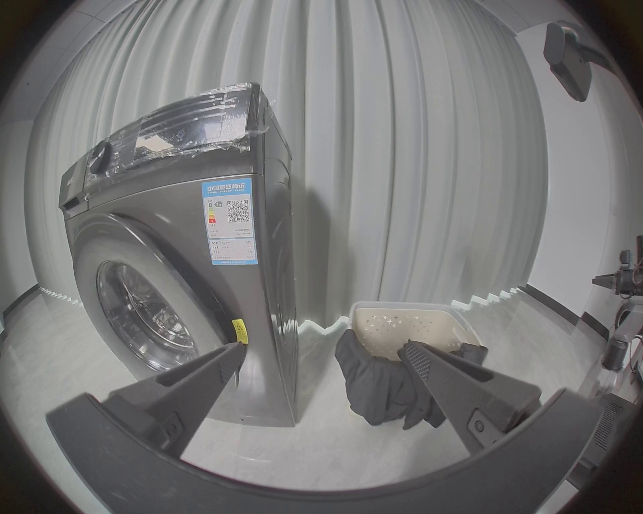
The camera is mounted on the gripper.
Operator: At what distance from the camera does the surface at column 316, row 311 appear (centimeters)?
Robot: 92.1
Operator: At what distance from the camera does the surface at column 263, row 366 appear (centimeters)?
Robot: 29.8
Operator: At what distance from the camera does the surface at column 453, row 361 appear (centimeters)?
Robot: 6.1
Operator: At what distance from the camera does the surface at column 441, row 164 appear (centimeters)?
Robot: 71.4
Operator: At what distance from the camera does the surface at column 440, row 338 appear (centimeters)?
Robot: 53.9
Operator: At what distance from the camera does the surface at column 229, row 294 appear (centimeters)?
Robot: 23.9
